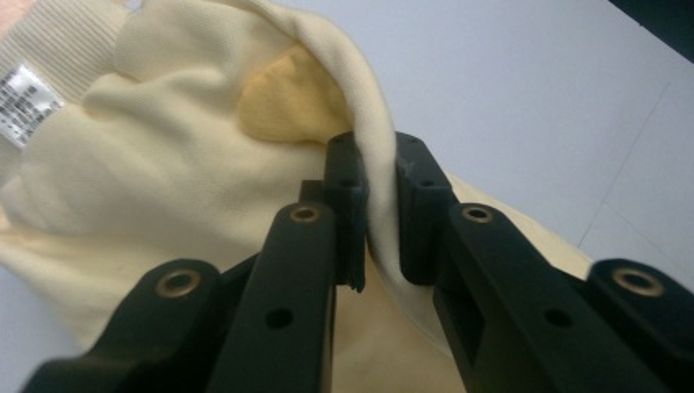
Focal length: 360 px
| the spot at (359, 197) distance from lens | 0.088 m |
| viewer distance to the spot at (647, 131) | 0.290 m |
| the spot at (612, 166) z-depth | 0.261 m |
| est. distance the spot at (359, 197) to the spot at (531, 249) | 0.039 m |
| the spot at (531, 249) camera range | 0.069 m |
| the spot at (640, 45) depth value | 0.349 m |
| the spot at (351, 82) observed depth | 0.107 m |
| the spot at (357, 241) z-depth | 0.092 m |
